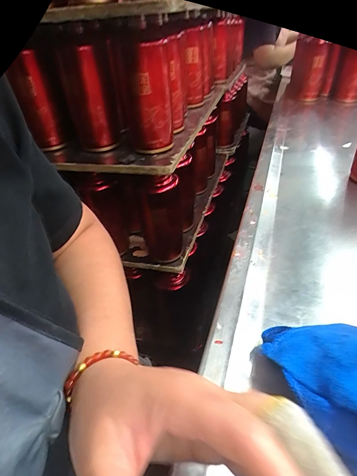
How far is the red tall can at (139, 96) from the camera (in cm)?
49.3
